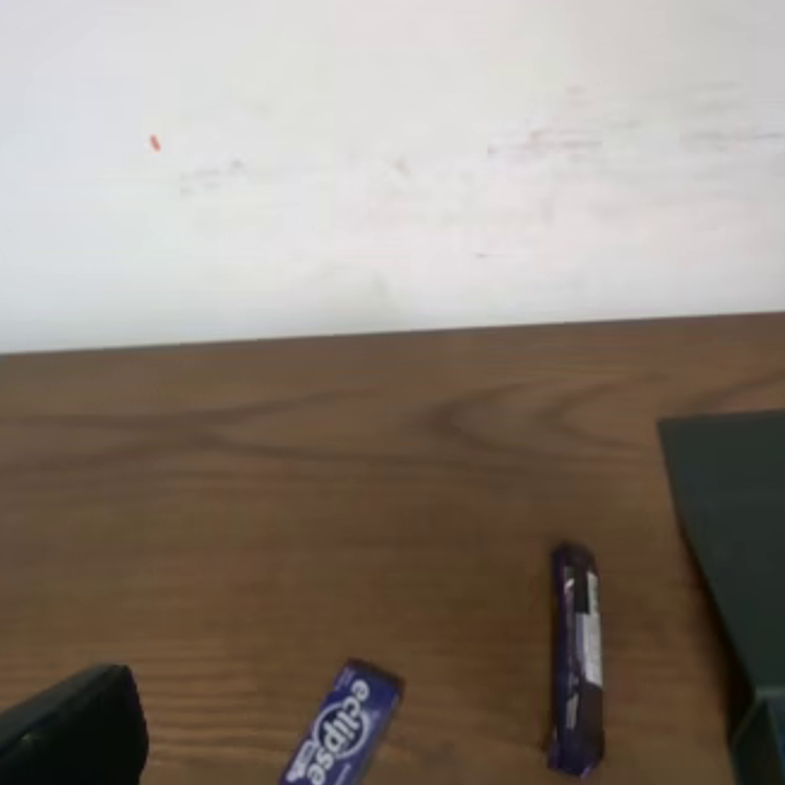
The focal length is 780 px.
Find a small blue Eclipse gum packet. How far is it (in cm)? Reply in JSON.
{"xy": [325, 771], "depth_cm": 42.7}
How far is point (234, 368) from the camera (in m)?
0.652
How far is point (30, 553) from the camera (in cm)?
55.0
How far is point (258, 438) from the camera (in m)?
0.605
